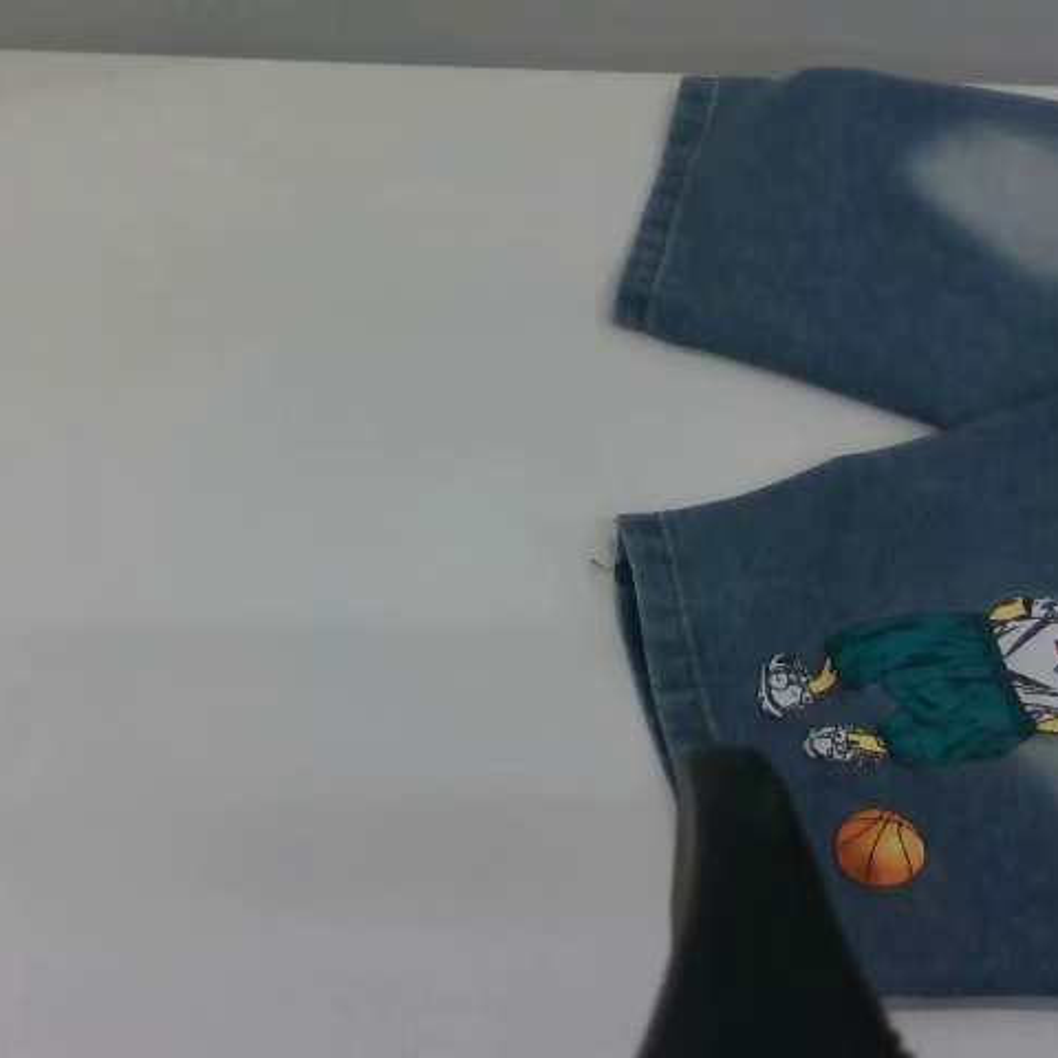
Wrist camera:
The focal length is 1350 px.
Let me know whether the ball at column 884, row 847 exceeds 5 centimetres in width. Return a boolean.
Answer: false
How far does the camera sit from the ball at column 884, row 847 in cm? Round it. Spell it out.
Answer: forty-four centimetres
